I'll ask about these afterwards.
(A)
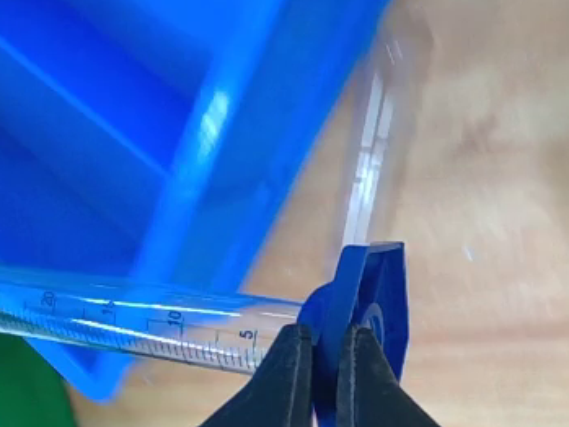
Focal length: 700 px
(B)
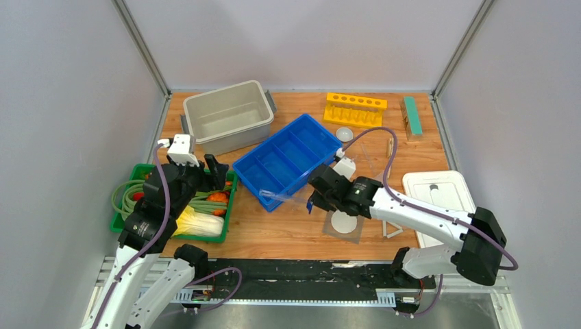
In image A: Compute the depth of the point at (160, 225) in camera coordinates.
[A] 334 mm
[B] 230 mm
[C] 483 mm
B
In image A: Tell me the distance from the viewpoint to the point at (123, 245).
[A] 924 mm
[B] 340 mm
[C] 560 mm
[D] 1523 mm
B
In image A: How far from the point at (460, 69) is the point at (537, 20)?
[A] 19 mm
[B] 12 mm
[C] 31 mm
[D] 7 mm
C
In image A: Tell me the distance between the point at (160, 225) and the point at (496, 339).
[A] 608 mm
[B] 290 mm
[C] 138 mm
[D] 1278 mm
C
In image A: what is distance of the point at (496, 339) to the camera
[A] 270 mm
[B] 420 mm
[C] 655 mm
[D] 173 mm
A
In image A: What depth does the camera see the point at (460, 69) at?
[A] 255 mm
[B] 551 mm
A
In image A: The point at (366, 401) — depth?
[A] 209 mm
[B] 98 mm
B
